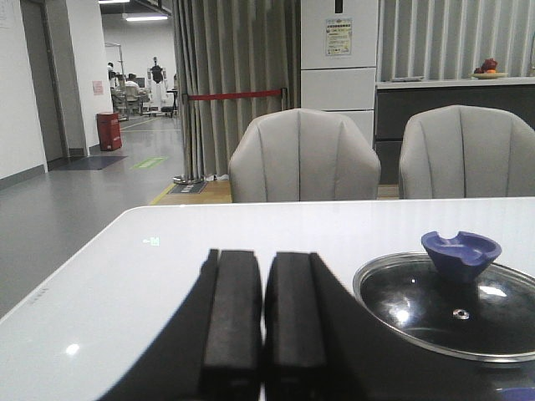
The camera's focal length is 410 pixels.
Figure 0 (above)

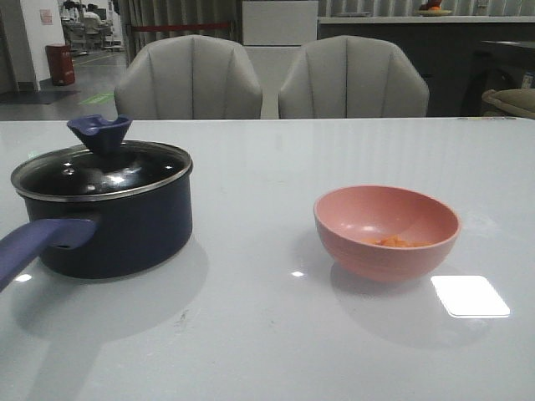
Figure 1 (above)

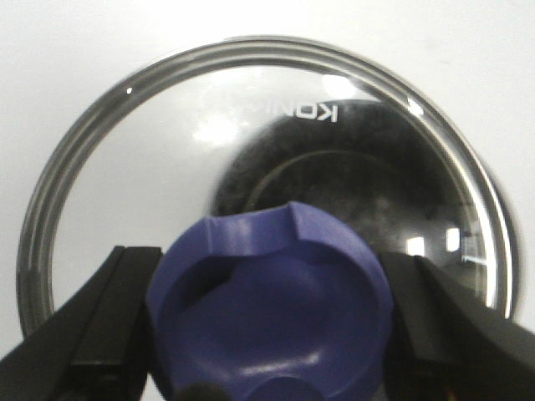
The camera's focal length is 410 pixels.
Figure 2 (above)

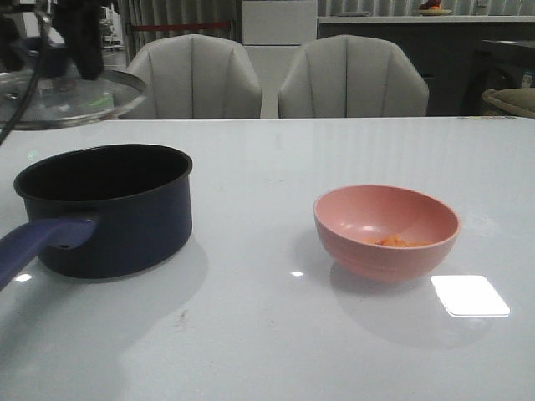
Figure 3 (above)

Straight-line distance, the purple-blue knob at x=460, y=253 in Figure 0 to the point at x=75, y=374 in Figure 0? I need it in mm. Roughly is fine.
378 mm
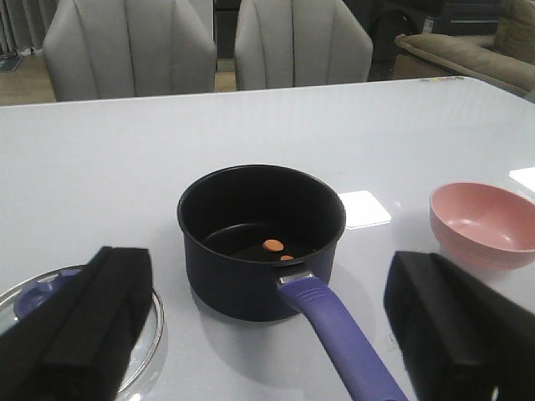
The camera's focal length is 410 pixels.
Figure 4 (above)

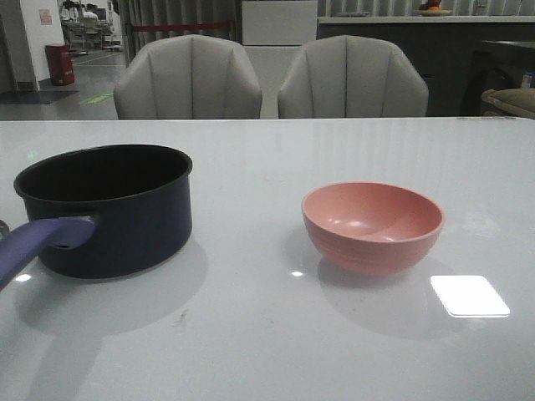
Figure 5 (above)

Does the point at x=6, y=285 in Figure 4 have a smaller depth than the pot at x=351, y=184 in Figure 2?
no
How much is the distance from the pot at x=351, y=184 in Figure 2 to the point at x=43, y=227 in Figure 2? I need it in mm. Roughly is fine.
178 mm
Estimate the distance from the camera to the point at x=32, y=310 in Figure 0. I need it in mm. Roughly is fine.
523 mm
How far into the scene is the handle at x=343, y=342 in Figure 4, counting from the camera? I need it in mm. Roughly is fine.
272 mm
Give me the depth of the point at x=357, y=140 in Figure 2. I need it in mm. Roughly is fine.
264 mm
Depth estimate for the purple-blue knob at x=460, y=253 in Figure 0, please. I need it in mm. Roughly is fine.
344 mm
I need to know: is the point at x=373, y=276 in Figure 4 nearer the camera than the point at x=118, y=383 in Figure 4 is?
no
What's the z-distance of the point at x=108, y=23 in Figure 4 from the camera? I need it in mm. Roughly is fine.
1233 mm
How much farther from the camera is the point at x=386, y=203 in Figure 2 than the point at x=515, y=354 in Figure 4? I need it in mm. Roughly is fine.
194 mm
